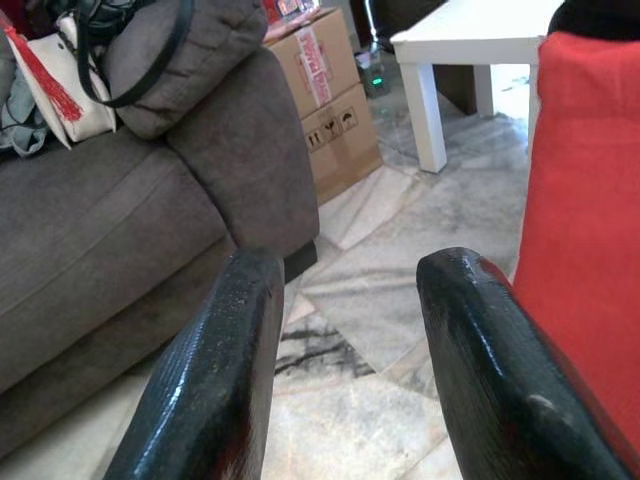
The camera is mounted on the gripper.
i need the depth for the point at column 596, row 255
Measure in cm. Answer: 30.6 centimeters
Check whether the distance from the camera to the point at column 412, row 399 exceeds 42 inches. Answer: nope
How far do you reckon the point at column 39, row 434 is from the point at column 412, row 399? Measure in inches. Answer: 30.3 inches
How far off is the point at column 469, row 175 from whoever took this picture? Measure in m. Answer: 0.978 meters
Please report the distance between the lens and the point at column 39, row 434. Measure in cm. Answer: 83.2 centimeters
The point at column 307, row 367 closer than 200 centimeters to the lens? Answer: yep
